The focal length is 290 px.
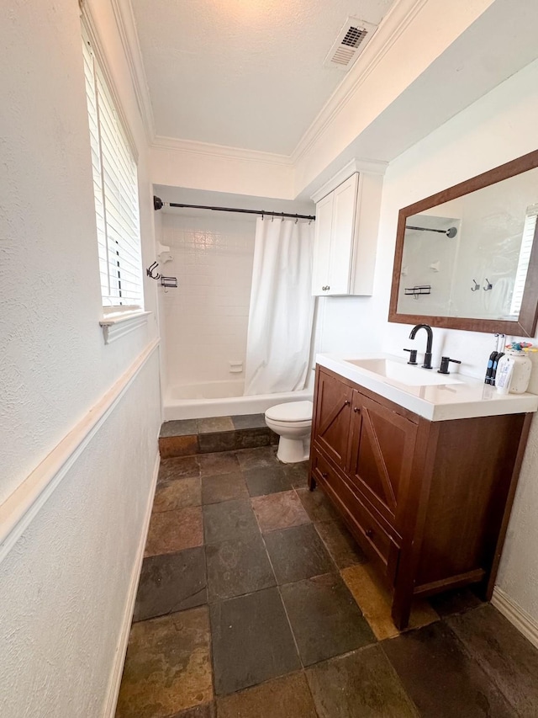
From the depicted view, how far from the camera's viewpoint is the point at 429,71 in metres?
1.13

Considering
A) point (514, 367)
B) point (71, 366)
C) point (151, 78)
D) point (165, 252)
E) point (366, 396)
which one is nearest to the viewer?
point (71, 366)

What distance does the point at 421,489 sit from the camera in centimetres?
101

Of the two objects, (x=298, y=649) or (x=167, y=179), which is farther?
(x=167, y=179)

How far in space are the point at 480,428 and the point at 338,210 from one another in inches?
67.6

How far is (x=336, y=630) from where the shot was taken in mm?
1117

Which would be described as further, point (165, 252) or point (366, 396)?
point (165, 252)

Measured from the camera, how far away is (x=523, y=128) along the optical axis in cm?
110

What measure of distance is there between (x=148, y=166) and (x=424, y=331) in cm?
220

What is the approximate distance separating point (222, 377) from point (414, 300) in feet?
7.29

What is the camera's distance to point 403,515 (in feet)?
3.57

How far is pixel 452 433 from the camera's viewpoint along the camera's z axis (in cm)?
100

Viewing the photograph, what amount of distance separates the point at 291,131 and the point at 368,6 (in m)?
0.89

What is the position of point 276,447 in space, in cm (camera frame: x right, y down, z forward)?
(7, 75, 244)

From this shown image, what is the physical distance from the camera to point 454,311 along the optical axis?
141cm

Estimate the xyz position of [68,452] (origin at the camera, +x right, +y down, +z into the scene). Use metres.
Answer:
(-0.40, 0.19, 0.57)

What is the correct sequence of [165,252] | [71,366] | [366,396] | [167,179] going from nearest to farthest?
1. [71,366]
2. [366,396]
3. [167,179]
4. [165,252]

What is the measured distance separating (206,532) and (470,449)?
52.8 inches

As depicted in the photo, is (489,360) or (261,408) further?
(261,408)

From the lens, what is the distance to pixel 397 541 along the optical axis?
3.67 ft

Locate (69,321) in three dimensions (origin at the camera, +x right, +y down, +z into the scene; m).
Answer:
(-0.45, -0.09, 0.65)

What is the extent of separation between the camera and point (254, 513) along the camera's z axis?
1.70 metres

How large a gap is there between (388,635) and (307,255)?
2.68 m
